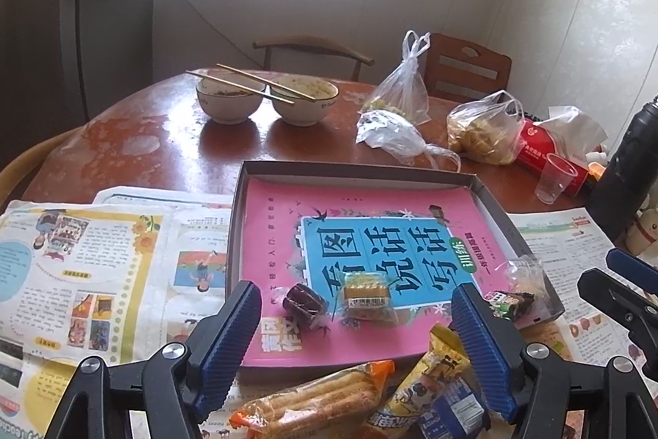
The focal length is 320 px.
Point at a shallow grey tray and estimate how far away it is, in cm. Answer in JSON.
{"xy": [491, 204], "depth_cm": 38.2}
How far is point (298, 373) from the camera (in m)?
0.178
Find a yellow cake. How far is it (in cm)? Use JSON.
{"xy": [367, 294], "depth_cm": 23.7}
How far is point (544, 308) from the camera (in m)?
0.255
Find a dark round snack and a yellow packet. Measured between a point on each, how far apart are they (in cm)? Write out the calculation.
Dark round snack: at (304, 300), depth ≈ 22.1 cm
Yellow packet: at (435, 370), depth ≈ 17.0 cm
Difference across the image ≈ 9.2 cm
Depth difference = 22.1 − 17.0 = 5.1 cm
Straight-line distance = √(difference across the image² + depth difference²) = √(9.2² + 5.1²) = 10.5 cm
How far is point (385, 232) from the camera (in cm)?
33.0
